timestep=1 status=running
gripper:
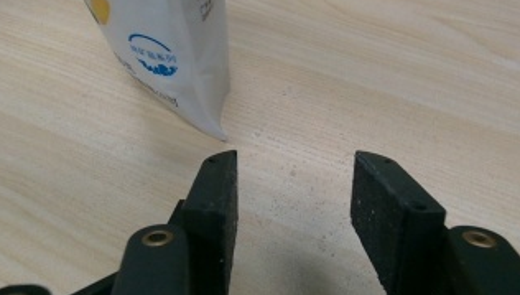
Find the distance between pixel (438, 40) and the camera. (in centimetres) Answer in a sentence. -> Pixel (438, 40) sits 19.2 centimetres from the camera.
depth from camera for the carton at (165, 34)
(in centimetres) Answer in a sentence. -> The scene depth at the carton at (165, 34) is 11.0 centimetres.
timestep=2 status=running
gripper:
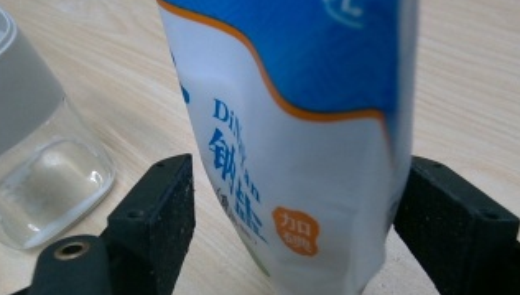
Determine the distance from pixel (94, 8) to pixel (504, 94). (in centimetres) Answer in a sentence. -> Between pixel (94, 8) and pixel (504, 94), the distance is 36.0 centimetres.
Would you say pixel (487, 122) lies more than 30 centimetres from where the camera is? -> No.
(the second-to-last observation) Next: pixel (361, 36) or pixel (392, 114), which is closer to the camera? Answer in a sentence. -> Between pixel (361, 36) and pixel (392, 114), the one more in the foreground is pixel (392, 114).
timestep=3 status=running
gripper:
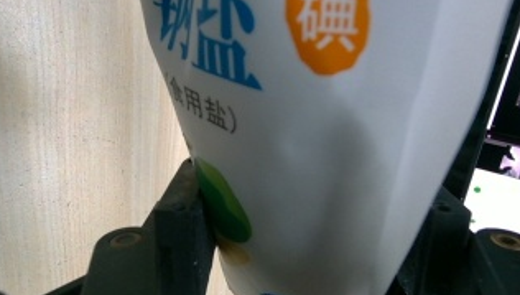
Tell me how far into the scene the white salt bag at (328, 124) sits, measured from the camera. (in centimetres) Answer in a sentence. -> The distance between the lens and the white salt bag at (328, 124) is 5.6 centimetres.
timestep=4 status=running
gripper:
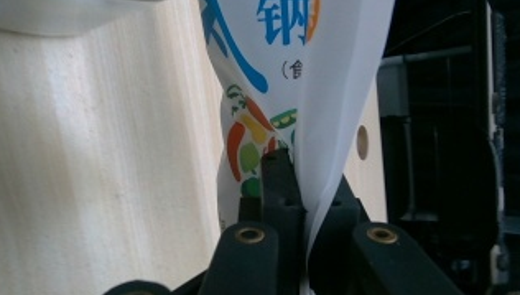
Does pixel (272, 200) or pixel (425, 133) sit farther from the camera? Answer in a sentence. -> From the camera's viewpoint, the farther of pixel (272, 200) and pixel (425, 133) is pixel (425, 133).
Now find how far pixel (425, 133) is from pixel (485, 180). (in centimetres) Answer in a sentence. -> Taking depth into account, pixel (485, 180) and pixel (425, 133) are 24.2 centimetres apart.
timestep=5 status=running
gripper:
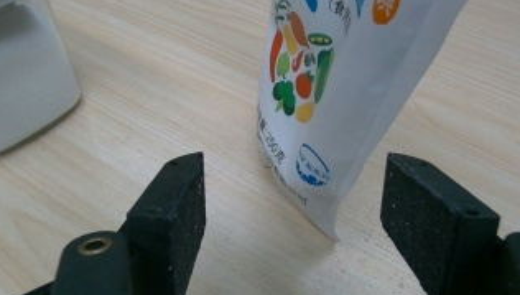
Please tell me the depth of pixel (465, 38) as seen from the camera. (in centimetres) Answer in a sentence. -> Pixel (465, 38) has a depth from the camera of 29.2 centimetres.
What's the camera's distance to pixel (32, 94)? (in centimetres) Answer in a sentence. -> The estimated depth of pixel (32, 94) from the camera is 17.2 centimetres.
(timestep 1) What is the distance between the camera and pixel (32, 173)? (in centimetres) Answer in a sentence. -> Pixel (32, 173) appears at a camera distance of 14.4 centimetres.
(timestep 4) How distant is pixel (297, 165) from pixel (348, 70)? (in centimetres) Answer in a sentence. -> In the real scene, pixel (348, 70) and pixel (297, 165) are separated by 2.5 centimetres, point to point.
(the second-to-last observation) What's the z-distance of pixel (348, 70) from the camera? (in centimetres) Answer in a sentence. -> From the lens, pixel (348, 70) is about 7.2 centimetres away.
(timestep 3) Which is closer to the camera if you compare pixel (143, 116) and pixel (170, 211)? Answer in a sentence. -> Comparing how far pixel (143, 116) and pixel (170, 211) are from the camera, the nearer is pixel (170, 211).
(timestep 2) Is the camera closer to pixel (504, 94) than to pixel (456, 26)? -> Yes.
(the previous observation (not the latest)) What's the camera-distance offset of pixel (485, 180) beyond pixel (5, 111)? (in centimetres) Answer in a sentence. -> Pixel (485, 180) sits deeper in the scene than pixel (5, 111), by 92.0 centimetres.
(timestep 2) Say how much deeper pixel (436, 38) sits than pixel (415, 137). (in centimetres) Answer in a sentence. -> Pixel (436, 38) sits deeper in the scene than pixel (415, 137), by 5.9 centimetres.
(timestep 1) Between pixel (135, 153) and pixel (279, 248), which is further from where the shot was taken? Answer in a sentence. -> Ranking pixel (279, 248) and pixel (135, 153) by depth, the farther comes out as pixel (135, 153).
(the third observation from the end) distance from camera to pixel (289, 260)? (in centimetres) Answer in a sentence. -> The estimated depth of pixel (289, 260) from the camera is 7.4 centimetres.
